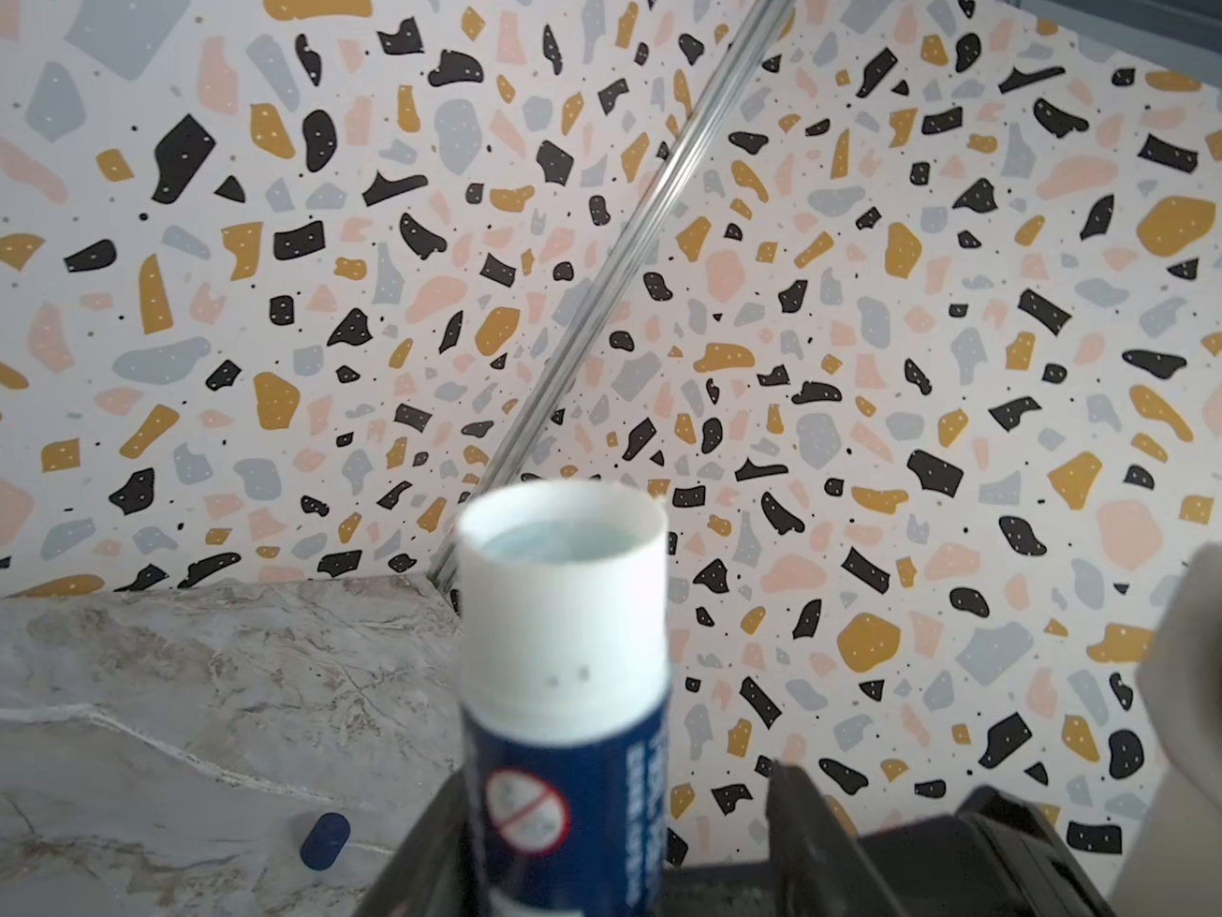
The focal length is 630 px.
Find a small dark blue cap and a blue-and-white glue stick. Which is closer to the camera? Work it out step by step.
Small dark blue cap: at (331, 831), depth ~ 45.0 cm
Blue-and-white glue stick: at (544, 721), depth ~ 6.5 cm
Comparison: 6.5 < 45.0
Closer: blue-and-white glue stick
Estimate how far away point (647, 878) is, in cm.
7.5
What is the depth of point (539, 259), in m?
0.735
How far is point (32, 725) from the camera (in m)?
0.413
